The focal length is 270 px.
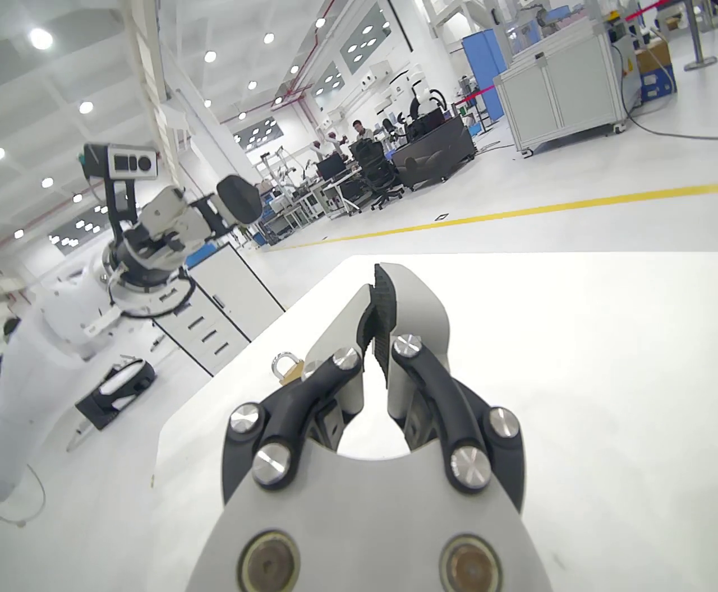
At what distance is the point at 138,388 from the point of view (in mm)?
3512

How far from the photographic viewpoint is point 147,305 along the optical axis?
365 millimetres

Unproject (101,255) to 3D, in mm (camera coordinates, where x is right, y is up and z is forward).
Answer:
(-365, 33, 350)

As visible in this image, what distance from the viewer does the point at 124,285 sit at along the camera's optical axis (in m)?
0.338

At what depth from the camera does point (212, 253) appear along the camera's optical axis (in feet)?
6.728

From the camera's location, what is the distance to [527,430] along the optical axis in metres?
0.213

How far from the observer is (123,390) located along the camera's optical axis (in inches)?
132.72

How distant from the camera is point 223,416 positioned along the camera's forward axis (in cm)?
49.2

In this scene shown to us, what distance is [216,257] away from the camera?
2053mm
